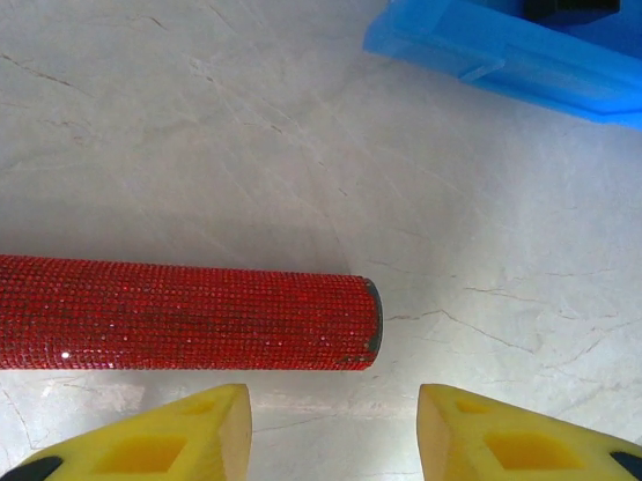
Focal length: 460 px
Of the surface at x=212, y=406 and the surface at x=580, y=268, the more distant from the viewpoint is the surface at x=580, y=268.
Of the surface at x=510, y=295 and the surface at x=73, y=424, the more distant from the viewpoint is the surface at x=510, y=295.
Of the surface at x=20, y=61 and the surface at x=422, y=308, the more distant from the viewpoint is the surface at x=422, y=308.
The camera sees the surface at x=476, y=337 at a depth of 22.5 centimeters.
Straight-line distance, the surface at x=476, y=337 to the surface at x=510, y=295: 2.7 centimeters.
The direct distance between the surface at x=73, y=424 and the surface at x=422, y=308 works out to 16.0 centimeters.
